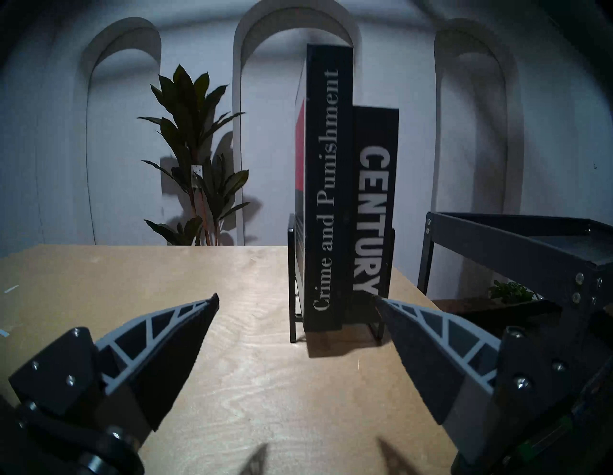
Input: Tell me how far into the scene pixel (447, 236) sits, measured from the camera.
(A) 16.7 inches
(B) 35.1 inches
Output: A
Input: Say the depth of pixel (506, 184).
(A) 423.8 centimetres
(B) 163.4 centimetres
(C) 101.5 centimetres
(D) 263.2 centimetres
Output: B
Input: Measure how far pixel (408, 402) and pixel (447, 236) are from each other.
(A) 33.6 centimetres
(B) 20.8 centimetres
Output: A
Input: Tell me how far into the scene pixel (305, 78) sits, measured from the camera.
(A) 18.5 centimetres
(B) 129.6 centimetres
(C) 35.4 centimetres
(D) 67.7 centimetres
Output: A
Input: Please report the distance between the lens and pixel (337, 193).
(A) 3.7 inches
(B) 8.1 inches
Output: B
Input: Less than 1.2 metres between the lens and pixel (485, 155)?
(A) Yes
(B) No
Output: B
